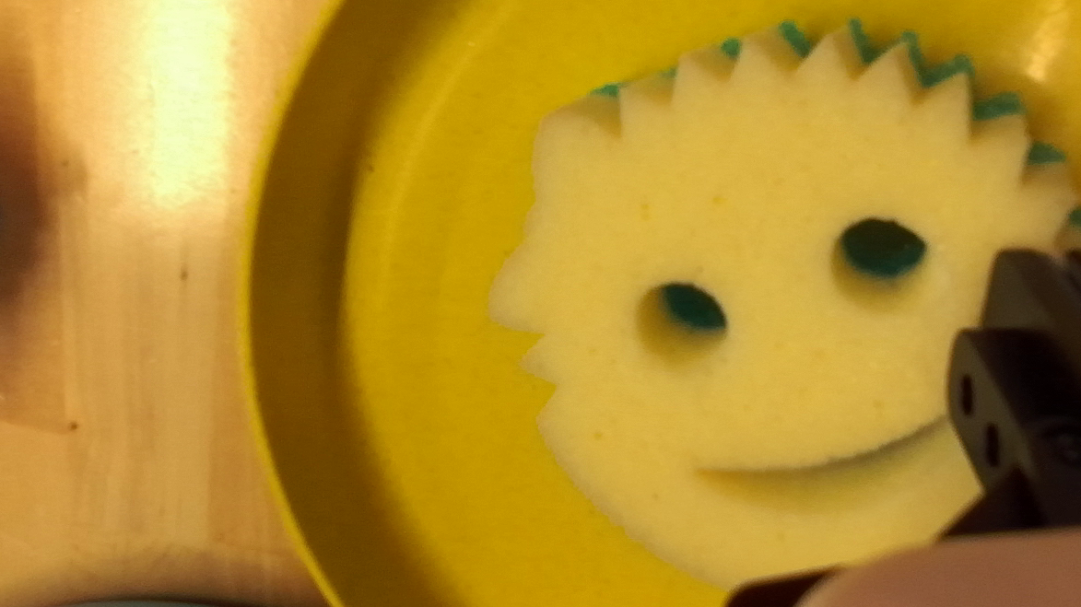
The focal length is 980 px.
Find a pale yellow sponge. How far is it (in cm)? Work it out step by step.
Location: (789, 192)
Edges: (668, 560), (857, 27)
Apparent size = √((857 − 668)² + (560 − 27)²) = 566 px
Physical size ≈ 9.8 cm
Depth = focal length × physical size / apparent size = 980 × 9.8 / 566 = 17.0 cm
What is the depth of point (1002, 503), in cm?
10.9
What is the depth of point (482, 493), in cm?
23.2
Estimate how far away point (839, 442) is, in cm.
16.7
